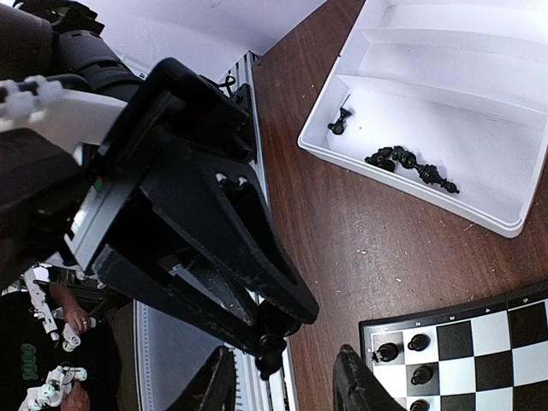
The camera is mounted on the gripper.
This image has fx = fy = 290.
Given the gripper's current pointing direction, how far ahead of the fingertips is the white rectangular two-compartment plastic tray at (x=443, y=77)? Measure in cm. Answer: Approx. 24.2 cm.
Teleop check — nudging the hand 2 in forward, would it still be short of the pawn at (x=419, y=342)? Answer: yes
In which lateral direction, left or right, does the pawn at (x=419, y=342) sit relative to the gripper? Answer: From what I can see, right.
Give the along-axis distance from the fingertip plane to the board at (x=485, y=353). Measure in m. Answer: Close to 0.045 m.
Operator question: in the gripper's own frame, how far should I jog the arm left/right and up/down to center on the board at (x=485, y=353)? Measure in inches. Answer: In the gripper frame, pointing the fingers straight at the board at (x=485, y=353) calls for a shift of 6.4 in to the right and 3.5 in down.
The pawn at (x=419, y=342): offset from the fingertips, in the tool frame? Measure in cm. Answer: The TCP reaches the pawn at (x=419, y=342) after a tool-frame translation of 11.8 cm to the right, 10.4 cm down and 8.1 cm forward.
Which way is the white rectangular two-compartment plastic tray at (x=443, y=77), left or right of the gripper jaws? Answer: I'm going with right.
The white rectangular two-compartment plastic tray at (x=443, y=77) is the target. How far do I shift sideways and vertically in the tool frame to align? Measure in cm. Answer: You'd move 18.3 cm to the right and 10.8 cm up.
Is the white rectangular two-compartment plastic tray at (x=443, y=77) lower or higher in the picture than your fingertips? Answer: The white rectangular two-compartment plastic tray at (x=443, y=77) is higher in the picture.
